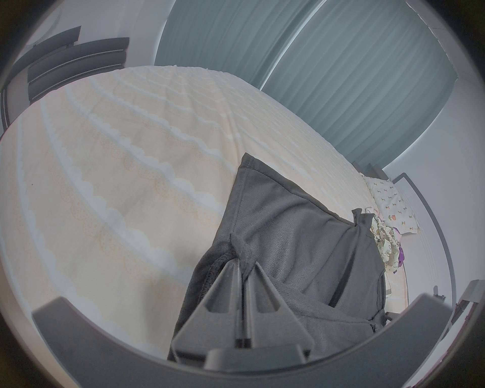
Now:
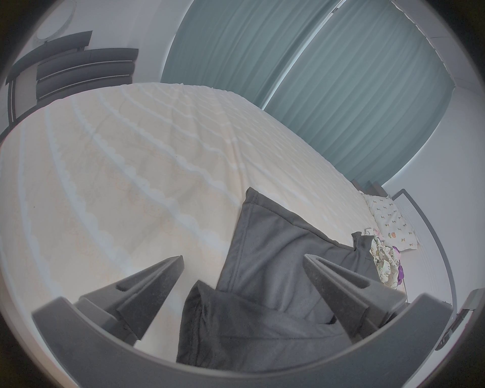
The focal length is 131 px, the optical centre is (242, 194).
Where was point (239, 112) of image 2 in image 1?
[234, 91]
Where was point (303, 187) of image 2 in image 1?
[302, 161]
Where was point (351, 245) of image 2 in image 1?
[351, 220]
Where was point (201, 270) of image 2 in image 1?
[197, 230]
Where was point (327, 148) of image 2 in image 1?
[327, 129]
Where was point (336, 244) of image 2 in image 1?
[336, 216]
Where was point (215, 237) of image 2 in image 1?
[210, 199]
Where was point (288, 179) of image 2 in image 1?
[286, 152]
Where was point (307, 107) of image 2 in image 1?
[305, 87]
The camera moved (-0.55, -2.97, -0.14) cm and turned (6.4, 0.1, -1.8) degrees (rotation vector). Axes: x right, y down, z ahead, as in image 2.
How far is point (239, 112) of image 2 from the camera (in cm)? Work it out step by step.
Match in image 1: (234, 91)
Lens distortion: too large to triangulate
Estimated depth ≈ 56.0 cm
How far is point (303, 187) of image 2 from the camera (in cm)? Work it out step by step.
Match in image 1: (302, 161)
Lens distortion: small
With the camera's turn undone = (302, 161) rotated by (-6.4, -0.1, 1.8) degrees = (301, 178)
Disparity in y = 178 − 187 = -9 px, too small to triangulate
Estimated depth ≈ 36.9 cm
